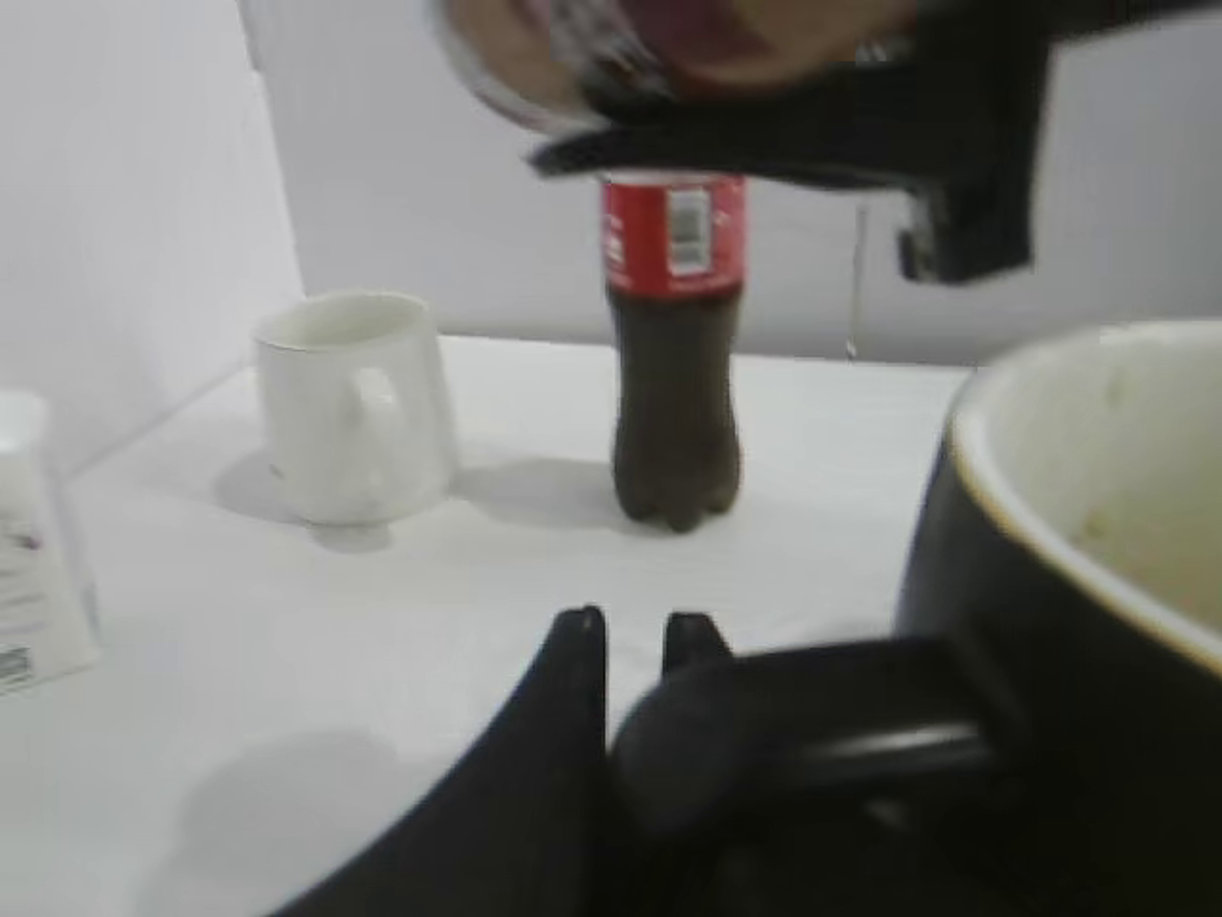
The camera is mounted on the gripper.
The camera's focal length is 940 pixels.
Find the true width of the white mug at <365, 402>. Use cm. approx. 8.4 cm
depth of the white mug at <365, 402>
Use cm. approx. 40.7 cm
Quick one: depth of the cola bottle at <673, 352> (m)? approx. 0.401 m
